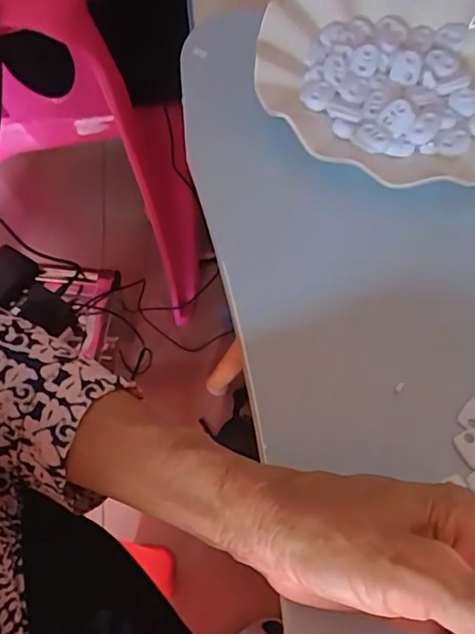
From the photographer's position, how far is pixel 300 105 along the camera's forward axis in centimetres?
35.6

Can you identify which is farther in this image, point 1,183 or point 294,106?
point 1,183

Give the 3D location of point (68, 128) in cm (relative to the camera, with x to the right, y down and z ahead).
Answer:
(-24.0, -26.6, 84.3)

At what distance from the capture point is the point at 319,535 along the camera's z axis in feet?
0.623

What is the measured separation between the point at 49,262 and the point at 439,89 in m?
0.736

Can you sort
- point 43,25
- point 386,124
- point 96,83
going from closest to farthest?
1. point 386,124
2. point 43,25
3. point 96,83

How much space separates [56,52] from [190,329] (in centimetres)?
56.7

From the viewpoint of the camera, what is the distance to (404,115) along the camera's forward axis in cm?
33.7

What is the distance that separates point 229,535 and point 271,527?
0.081 feet

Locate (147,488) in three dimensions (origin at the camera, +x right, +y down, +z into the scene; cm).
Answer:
(-3.9, 7.5, 24.3)

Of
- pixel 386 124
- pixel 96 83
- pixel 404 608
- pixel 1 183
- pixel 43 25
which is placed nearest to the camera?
pixel 404 608

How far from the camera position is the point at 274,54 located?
1.215 ft

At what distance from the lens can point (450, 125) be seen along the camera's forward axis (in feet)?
1.136

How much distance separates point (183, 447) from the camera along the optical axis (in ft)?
0.785

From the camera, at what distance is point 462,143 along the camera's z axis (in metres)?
0.341

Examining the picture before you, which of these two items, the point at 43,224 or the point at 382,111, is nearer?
the point at 382,111

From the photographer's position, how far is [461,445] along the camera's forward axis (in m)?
0.271

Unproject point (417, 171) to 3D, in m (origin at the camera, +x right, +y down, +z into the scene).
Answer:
(0.107, -0.085, 0.344)

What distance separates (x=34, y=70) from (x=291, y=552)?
28.00 inches

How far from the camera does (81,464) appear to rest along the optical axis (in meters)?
0.260

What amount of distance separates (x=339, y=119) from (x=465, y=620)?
27.9cm

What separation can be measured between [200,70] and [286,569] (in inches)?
12.83

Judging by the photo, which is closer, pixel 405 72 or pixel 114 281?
pixel 405 72
